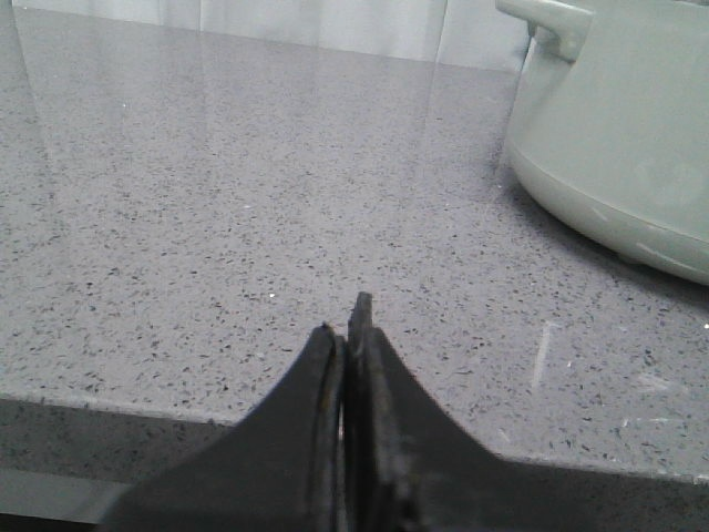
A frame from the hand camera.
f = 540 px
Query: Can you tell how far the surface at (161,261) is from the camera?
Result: Measured from the camera, the surface at (161,261) is 25.7cm away.
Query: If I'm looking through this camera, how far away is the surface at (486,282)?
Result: The camera depth at the surface at (486,282) is 27.2cm.
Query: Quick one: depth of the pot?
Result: The estimated depth of the pot from the camera is 26.6cm.
